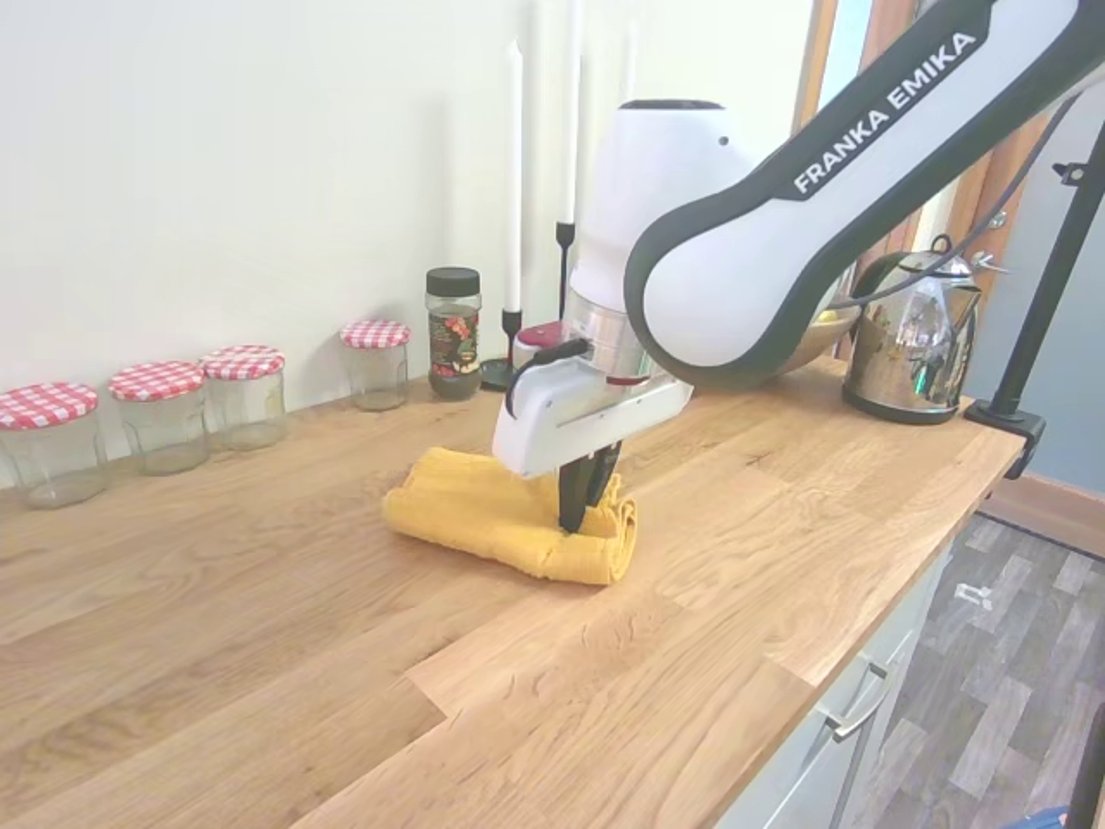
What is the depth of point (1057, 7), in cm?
25.1
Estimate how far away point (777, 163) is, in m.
0.305
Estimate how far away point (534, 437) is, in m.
0.463
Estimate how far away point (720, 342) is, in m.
0.331
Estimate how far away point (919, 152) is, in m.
0.280
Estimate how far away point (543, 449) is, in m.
0.477
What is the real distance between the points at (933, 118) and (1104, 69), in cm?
6.7
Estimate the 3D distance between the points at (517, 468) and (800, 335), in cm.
21.9
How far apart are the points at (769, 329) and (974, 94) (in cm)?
12.1
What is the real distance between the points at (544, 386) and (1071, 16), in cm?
31.2
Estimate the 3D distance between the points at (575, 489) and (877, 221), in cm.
33.0
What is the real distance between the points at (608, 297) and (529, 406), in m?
0.090
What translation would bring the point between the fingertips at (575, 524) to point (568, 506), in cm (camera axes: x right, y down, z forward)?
-0.7, -1.8, -2.0
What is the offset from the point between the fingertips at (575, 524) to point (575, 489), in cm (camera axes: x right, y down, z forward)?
-0.1, -3.5, -3.9
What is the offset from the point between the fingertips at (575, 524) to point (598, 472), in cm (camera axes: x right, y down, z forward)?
1.7, -5.0, -3.8
